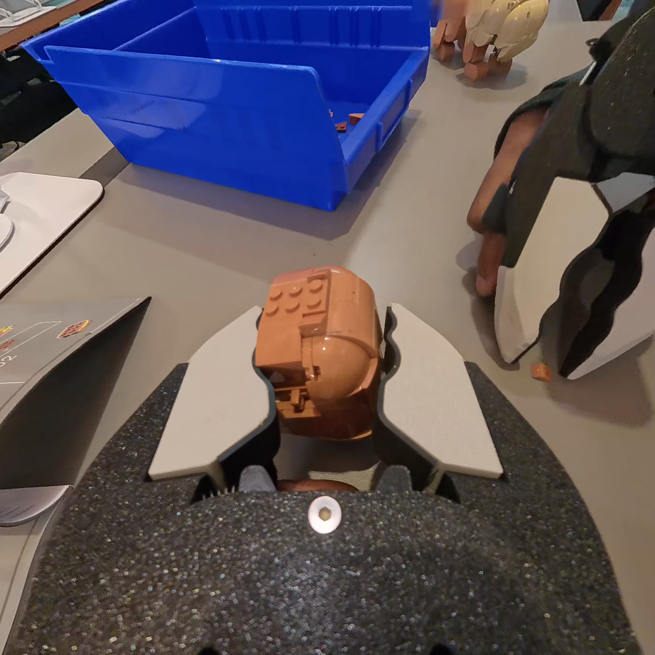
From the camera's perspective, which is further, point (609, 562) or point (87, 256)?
point (87, 256)

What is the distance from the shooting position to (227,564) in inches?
1.72

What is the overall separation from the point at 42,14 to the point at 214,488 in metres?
1.97

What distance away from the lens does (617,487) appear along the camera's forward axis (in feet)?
0.42

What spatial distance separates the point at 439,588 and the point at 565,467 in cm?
14.0

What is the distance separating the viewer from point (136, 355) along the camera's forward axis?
0.623 ft

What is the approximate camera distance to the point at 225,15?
0.32 meters

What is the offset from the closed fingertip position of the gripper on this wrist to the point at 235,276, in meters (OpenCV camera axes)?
(-0.072, -0.031, 0.074)

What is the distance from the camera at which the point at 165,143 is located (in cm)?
25.8

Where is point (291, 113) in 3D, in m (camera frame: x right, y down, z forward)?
(-0.023, -0.136, 0.174)

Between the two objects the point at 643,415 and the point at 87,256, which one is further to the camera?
the point at 87,256

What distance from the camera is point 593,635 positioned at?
0.132 feet

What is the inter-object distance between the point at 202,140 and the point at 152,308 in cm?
14.8

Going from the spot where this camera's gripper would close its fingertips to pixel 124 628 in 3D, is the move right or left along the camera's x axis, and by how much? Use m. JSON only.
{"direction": "left", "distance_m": 0.027}

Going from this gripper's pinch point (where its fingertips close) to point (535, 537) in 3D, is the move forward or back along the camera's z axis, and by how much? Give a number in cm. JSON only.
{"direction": "back", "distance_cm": 9.4}

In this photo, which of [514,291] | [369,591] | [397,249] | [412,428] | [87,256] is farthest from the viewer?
[87,256]

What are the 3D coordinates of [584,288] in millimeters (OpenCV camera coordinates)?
(167, -26, 179)

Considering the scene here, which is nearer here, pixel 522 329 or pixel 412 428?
pixel 412 428

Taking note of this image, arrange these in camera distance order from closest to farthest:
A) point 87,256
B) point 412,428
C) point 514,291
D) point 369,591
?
point 369,591 < point 412,428 < point 514,291 < point 87,256

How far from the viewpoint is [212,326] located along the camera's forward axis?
7.72 inches

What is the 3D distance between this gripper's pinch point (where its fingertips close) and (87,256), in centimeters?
24.4

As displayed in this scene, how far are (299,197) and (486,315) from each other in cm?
18.0

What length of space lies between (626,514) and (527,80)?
1.427 ft

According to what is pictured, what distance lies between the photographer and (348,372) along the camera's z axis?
8.6 cm

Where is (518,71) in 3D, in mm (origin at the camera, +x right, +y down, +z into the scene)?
(232, -312, 335)

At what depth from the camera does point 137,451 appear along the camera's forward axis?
0.211 ft

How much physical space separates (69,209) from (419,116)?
384mm
